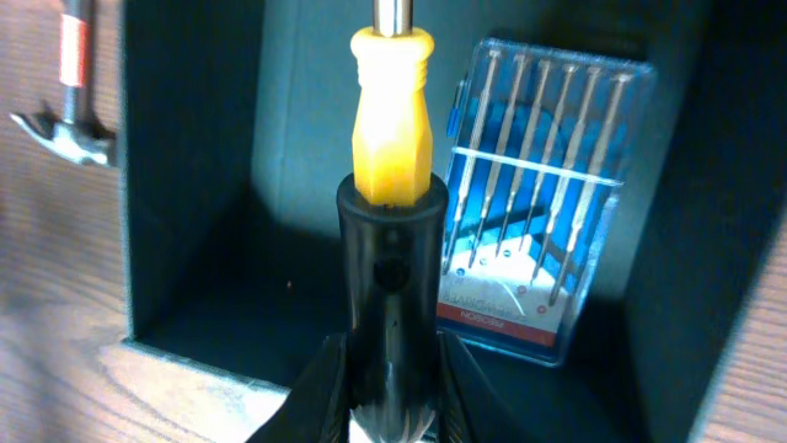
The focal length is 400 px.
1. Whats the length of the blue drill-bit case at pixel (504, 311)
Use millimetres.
136 mm.
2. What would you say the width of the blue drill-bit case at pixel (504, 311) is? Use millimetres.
74 mm.
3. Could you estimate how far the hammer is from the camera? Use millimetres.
223 mm.
